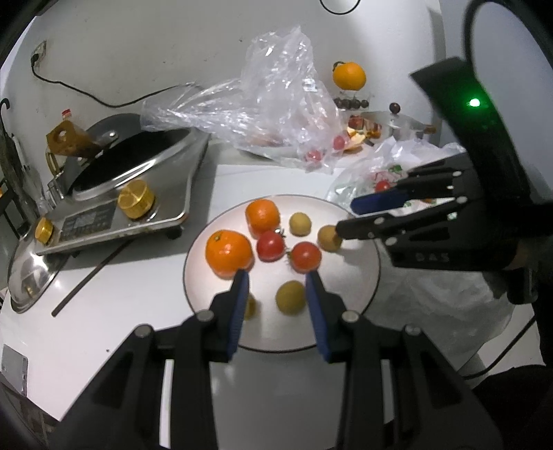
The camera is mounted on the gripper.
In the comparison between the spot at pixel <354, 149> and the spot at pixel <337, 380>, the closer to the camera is the spot at pixel <337, 380>.
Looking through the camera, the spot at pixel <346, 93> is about 504 millimeters away.
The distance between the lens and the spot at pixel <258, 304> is 172 millimeters.
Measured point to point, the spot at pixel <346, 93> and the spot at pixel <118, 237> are 630 millimeters apart.
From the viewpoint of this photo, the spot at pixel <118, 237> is 187 millimeters away.
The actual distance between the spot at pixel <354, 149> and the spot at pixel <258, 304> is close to 392 millimeters.
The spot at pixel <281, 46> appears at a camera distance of 267 millimeters.
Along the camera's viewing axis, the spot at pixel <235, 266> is 179 millimeters out.
